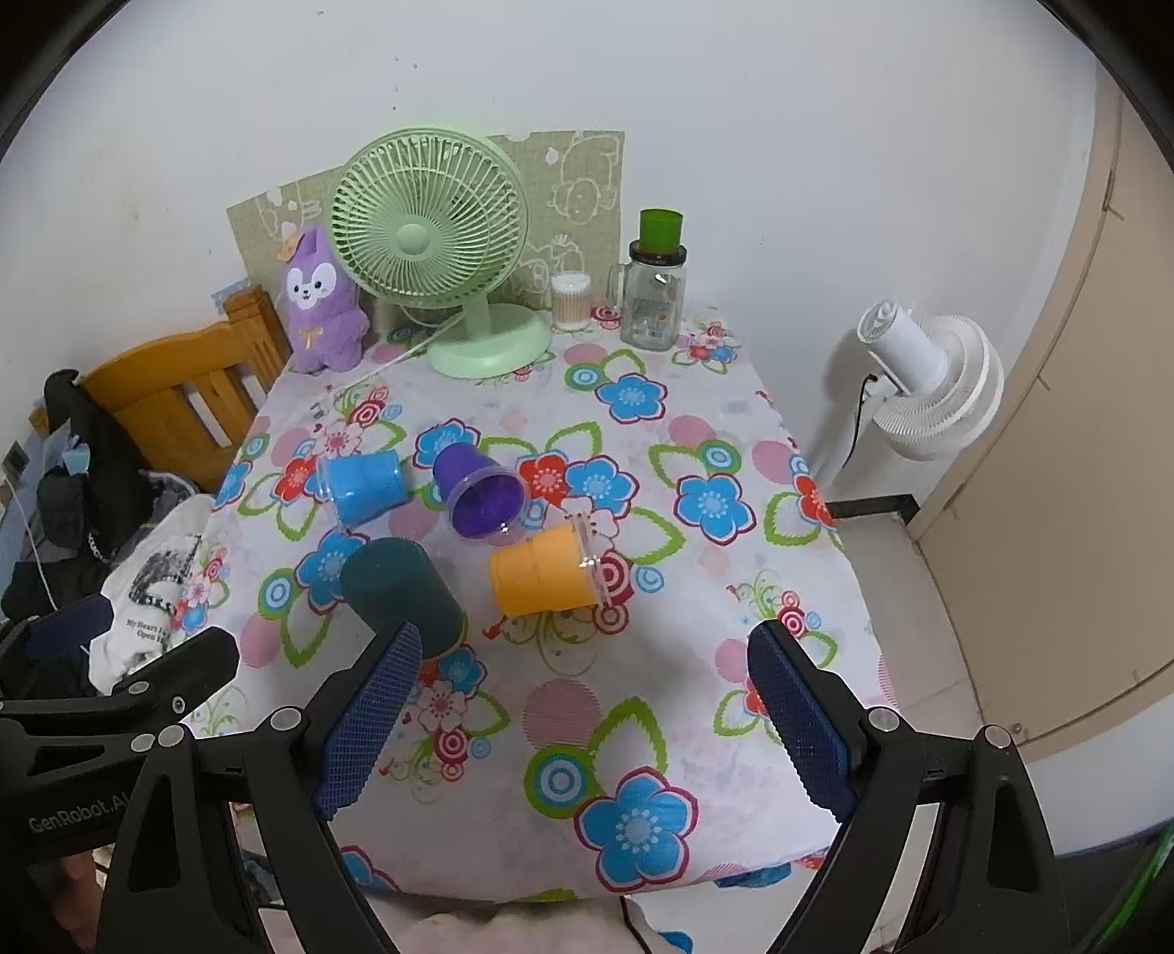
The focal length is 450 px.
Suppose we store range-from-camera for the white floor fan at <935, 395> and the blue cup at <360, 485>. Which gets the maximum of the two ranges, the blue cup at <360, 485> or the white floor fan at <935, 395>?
the white floor fan
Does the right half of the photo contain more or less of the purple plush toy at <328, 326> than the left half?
less
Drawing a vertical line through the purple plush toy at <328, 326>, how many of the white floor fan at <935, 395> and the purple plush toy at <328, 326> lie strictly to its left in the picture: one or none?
none
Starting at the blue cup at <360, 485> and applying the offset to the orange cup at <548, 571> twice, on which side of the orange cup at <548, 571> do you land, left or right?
right
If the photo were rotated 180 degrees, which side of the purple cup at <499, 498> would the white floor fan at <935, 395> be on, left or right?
left
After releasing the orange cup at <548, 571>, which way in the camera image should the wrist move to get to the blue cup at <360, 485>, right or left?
left
